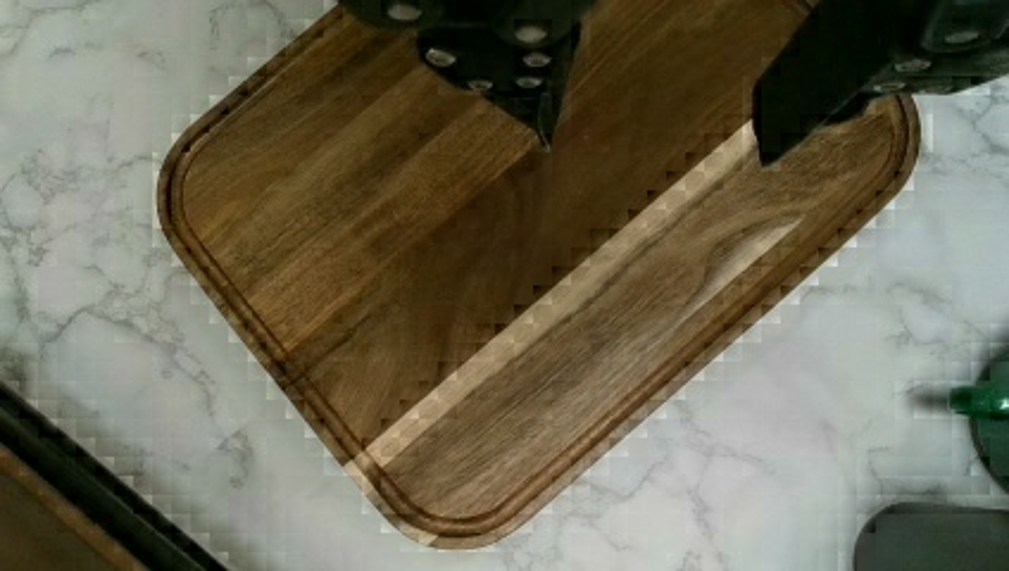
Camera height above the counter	43.4 cm
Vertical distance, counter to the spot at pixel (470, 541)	1.6 cm
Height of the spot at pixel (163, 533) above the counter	7.7 cm
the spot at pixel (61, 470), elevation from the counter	7.7 cm
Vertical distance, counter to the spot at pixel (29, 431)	7.4 cm
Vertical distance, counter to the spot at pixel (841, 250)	0.0 cm
